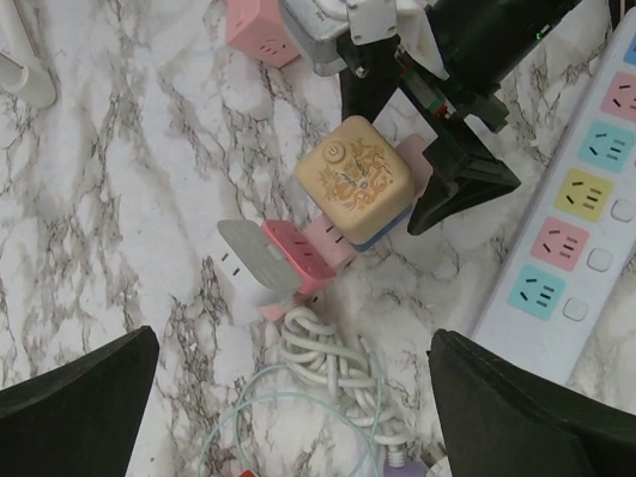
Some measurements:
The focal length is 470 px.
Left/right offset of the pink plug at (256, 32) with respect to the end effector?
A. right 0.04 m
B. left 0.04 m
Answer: B. left 0.04 m
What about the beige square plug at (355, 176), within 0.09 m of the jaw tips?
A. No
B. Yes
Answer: A. No
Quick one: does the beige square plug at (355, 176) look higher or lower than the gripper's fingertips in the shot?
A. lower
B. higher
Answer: B. higher
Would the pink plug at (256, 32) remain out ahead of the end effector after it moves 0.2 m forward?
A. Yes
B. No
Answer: A. Yes
